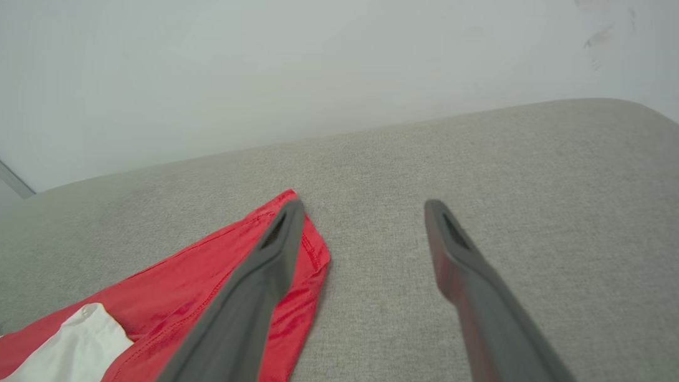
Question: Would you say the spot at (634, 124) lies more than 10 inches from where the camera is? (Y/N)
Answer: Y

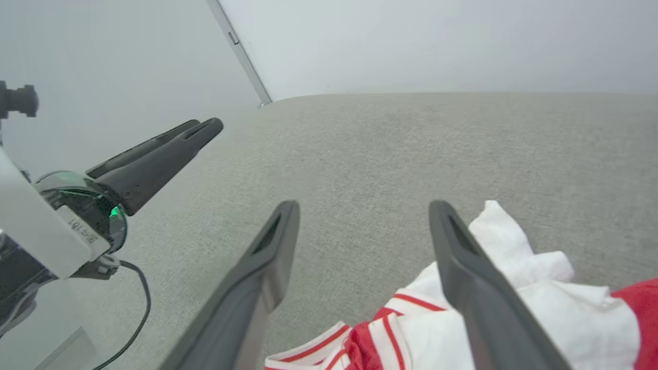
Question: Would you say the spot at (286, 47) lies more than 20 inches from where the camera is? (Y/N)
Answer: Y

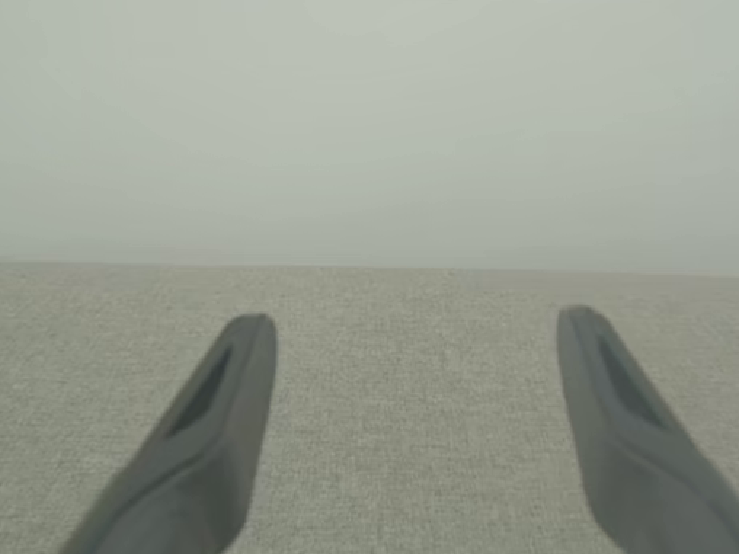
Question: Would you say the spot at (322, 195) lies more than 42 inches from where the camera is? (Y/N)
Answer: N

